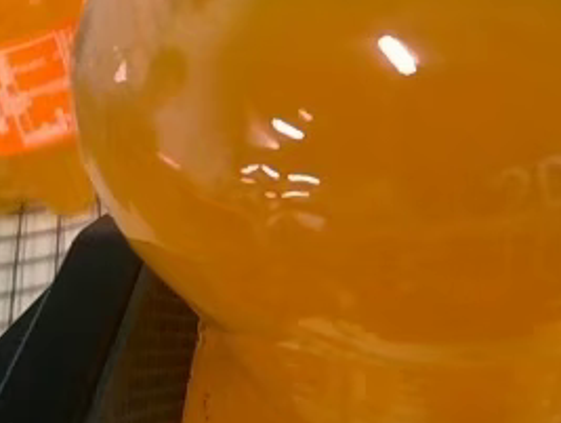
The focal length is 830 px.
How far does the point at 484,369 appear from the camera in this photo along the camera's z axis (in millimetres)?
63

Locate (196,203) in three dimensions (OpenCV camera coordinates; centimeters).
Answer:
(-0.6, -0.1, 6.1)

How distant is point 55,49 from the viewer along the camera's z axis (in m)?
0.247

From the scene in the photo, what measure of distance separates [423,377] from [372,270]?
0.44 inches

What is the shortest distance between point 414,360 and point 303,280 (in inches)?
0.43

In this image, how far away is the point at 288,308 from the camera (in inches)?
2.45

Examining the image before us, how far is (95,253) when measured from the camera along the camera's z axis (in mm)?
77

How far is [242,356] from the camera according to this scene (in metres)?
0.072

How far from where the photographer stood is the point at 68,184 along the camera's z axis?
27.8 cm

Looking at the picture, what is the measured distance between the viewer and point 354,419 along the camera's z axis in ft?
0.228

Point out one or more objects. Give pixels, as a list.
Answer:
- clear plastic orange soda bottle (450, 259)

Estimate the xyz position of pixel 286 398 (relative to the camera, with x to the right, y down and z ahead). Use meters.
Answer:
(0.001, 0.016, 0.072)

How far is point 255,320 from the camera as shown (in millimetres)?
65
